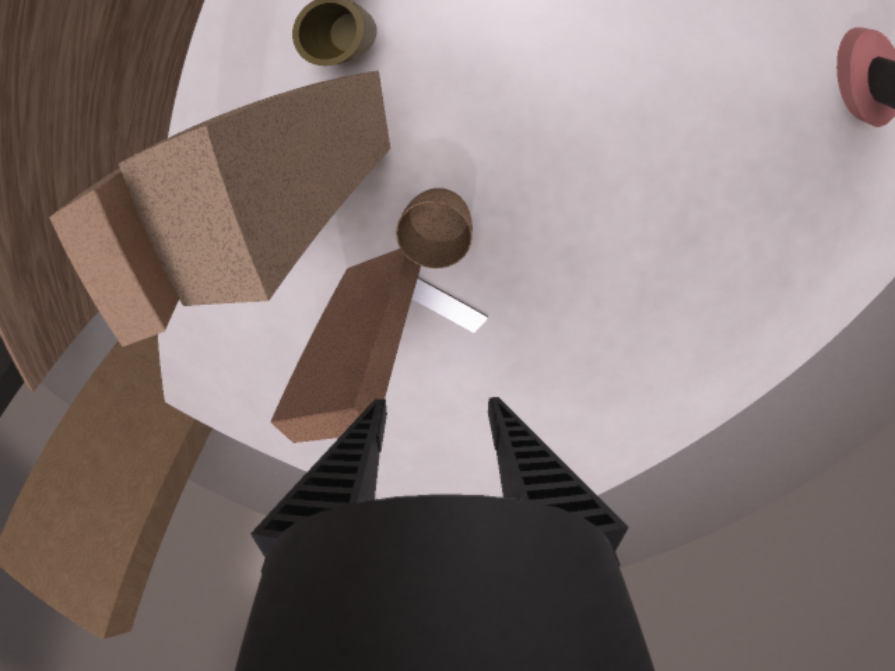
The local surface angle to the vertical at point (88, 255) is 68°.
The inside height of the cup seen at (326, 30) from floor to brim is 4.3 centimetres.
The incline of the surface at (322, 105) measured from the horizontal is 90°.
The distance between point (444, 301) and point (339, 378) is 15.5 centimetres.
